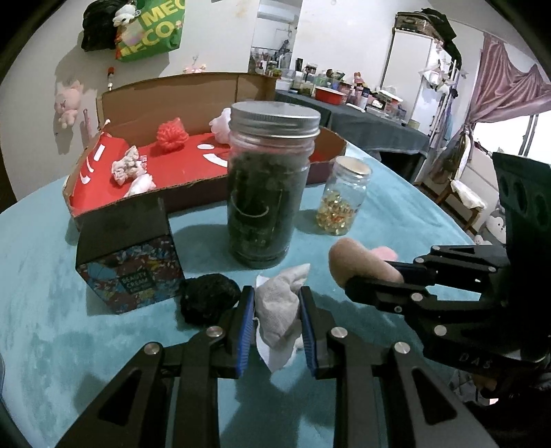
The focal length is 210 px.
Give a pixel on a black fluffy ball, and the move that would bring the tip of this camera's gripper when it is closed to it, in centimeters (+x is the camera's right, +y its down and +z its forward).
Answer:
(208,300), offset (-4.0, 0.2, -1.1)

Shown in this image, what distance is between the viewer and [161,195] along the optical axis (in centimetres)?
18.2

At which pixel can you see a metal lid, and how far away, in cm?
(274, 119), 9.6 cm

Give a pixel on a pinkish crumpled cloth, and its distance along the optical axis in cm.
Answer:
(127, 165), 22.3 cm

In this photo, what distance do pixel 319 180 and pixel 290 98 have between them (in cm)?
86.7

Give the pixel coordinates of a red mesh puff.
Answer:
[172,134]

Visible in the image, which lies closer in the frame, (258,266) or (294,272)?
(294,272)

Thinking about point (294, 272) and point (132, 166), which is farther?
point (132, 166)

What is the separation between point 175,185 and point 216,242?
0.069 metres

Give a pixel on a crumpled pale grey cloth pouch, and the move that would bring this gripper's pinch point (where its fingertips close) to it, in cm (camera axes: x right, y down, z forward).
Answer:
(280, 303), offset (0.2, -0.1, -2.3)

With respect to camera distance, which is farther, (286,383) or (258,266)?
(258,266)

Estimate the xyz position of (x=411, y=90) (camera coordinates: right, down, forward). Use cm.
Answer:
(115.4, -126.9, 118.6)

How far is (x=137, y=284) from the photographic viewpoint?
118mm

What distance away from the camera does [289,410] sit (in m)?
0.102

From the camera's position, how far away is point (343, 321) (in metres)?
0.155

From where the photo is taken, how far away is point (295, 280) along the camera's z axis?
0.121 metres

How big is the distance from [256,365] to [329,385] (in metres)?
0.053

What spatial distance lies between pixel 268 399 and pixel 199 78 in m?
0.480

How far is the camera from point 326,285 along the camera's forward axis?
0.179 m

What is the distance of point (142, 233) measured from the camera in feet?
0.345

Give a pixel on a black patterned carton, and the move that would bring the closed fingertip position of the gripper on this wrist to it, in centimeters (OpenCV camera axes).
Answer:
[131,262], offset (-8.6, -2.1, -2.6)

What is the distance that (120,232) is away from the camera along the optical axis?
102 millimetres

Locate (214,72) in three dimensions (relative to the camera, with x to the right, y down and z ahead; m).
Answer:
(-0.121, -0.326, 0.307)
